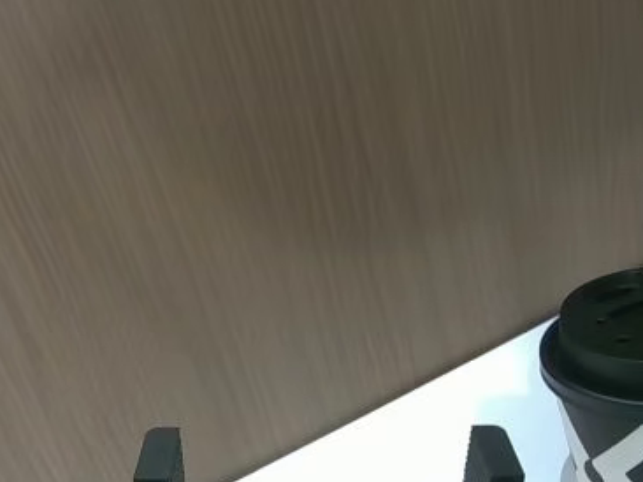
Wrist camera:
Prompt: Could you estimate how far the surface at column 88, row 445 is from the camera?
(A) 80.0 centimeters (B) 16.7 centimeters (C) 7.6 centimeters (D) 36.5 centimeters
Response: (D)

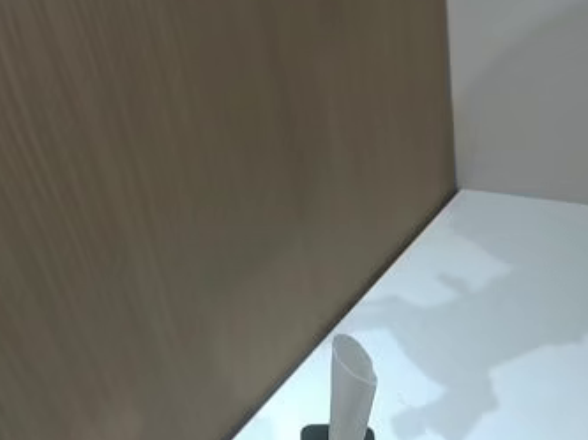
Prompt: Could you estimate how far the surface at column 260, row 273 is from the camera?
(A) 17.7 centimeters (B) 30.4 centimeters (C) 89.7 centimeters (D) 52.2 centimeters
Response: (D)

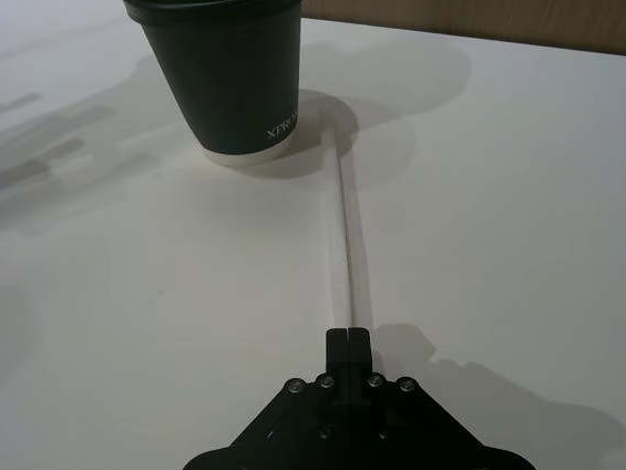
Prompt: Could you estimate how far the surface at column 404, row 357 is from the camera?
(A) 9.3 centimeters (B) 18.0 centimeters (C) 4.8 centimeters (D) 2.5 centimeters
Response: (B)

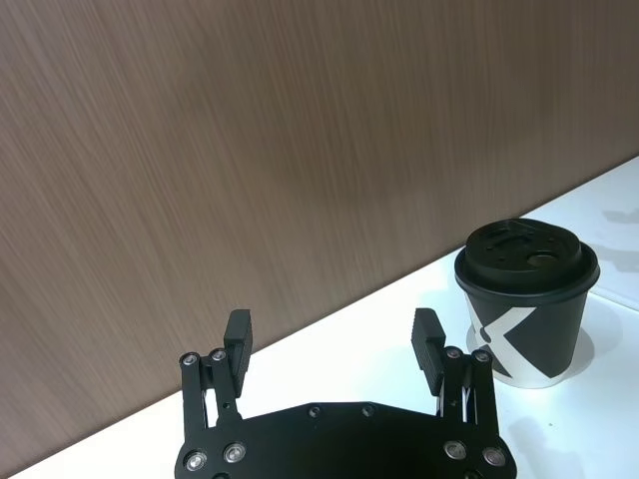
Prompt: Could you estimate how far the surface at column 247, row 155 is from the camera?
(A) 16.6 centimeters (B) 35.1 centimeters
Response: (B)

